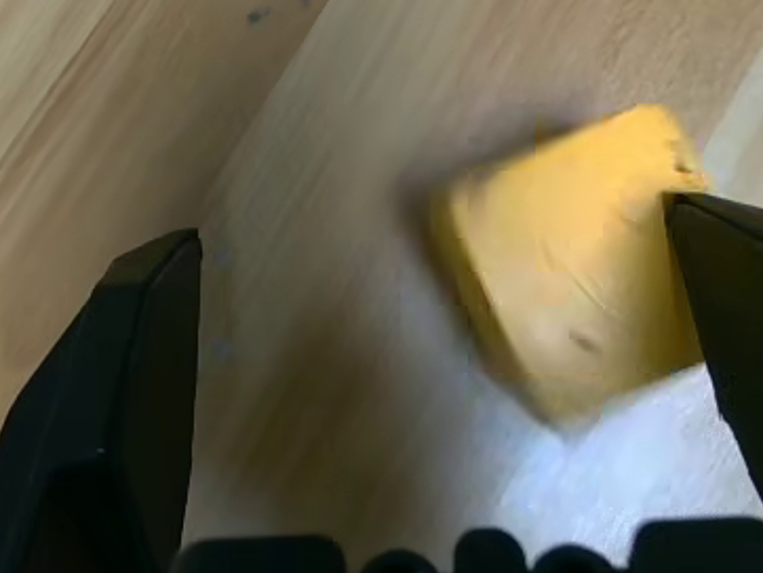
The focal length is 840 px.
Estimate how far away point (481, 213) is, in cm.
13.1
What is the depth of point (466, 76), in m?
0.173
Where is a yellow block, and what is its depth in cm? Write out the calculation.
Position in the image: (551, 236)
Edge pixels: (544, 144), (646, 382)
Span in the image = sqrt((646 - 544)^2 + (382 - 144)^2) = 259 px
True span: about 4.0 cm
Depth = focal length * true span / span in the image = 840 * 4.0 / 259 = 13.0 cm
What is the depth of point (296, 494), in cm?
16.6
